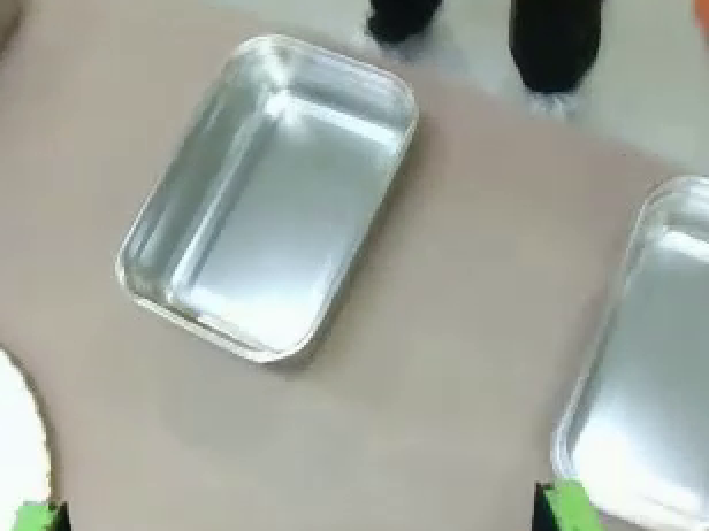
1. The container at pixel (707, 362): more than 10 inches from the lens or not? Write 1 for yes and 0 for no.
1
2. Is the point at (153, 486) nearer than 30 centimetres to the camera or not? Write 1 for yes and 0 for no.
0
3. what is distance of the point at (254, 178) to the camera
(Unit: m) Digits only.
0.532
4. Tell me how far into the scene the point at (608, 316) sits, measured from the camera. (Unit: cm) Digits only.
43.0
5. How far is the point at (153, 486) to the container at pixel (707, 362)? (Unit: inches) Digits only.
13.4
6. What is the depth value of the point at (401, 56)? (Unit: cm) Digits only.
156.3
